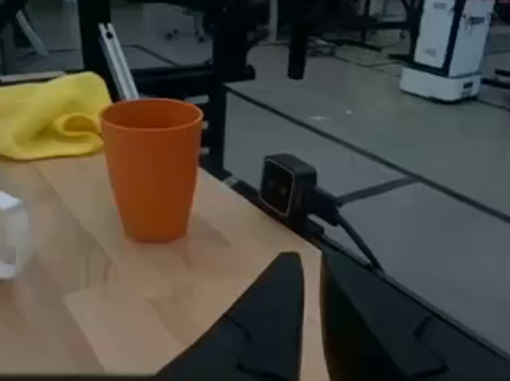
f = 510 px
Q: Splitting the photo down the middle, which half would be wrong to throw away if the part of the crumpled yellow cloth at column 40, row 111 is needed, left or right?
A: left
Q: Suppose the image is cut down the middle and the two halves trade places. Would the red-orange cup then sit in the right-hand half?
A: yes
Q: A person stands in front of the camera, facing it. Which of their hands, left or right, is nearer to the red-orange cup?
A: right
